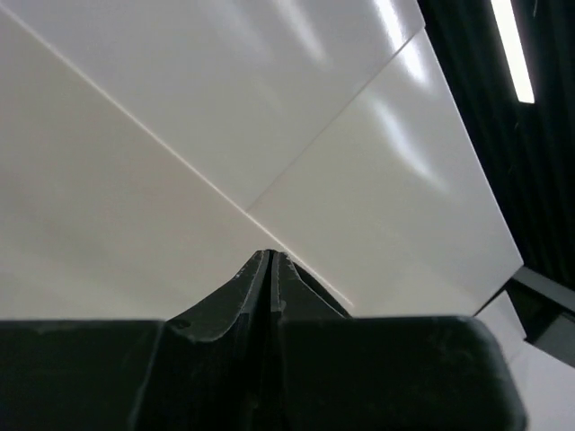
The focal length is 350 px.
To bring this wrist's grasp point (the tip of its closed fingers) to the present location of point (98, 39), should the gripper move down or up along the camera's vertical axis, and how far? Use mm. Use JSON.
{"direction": "up", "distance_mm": 323}

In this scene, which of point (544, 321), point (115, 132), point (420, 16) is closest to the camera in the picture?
point (115, 132)

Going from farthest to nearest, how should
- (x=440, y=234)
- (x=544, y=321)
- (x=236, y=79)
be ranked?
(x=544, y=321) > (x=440, y=234) > (x=236, y=79)

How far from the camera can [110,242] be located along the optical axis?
71.3 centimetres

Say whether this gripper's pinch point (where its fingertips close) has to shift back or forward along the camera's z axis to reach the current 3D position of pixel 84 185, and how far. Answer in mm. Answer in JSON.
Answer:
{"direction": "forward", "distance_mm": 501}

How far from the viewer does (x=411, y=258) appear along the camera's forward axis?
111.4 cm

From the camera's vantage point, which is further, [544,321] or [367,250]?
[544,321]

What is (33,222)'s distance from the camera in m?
0.640

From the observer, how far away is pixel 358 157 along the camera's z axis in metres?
0.889

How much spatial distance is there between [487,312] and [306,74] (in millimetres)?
1269

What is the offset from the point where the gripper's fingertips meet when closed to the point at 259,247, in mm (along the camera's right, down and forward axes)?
(-48, 50, 716)

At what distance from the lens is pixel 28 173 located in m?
0.607

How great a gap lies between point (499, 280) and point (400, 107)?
0.923 meters

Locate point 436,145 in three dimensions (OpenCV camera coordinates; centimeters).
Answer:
(43.9, -21.1, 98.4)

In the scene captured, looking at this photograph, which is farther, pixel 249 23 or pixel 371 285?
pixel 371 285

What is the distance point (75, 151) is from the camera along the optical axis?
2.046 feet

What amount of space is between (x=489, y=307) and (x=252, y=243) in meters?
1.140

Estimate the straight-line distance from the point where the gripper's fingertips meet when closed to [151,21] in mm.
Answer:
626

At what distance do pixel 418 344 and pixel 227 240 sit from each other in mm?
801

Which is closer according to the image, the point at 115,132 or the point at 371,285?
the point at 115,132

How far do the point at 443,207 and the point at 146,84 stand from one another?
90.3 cm

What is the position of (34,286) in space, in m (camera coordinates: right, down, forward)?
(-0.488, 0.132, 0.687)

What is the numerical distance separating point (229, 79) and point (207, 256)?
0.390m

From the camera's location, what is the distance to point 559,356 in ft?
5.327

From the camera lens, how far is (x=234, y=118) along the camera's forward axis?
0.730 m

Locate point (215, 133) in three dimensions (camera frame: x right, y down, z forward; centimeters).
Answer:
(-13.6, -18.1, 72.7)

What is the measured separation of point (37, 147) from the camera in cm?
59.7
